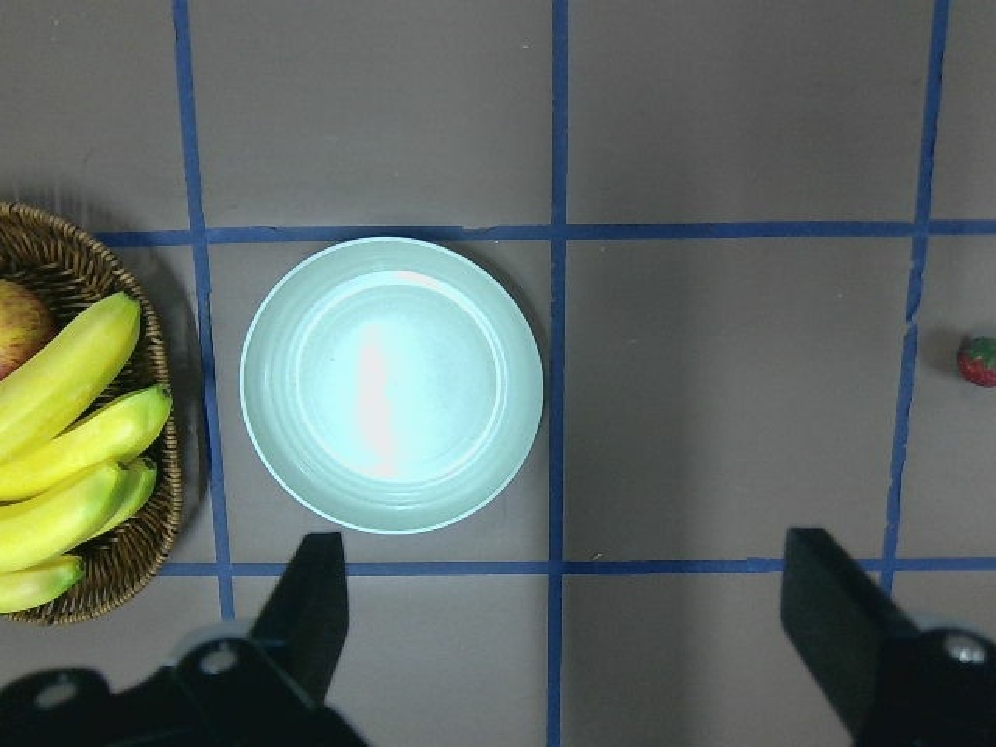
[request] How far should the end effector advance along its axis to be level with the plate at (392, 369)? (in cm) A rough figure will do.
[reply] ~33 cm.
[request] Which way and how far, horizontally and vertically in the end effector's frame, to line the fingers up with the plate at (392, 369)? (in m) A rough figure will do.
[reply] 0.10 m left, 0.03 m down.
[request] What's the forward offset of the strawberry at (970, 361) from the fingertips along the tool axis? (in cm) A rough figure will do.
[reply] ~33 cm.
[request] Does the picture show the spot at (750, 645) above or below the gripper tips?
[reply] Below.
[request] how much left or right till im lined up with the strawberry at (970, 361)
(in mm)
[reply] 283 mm right.
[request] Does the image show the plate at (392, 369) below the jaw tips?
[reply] No.
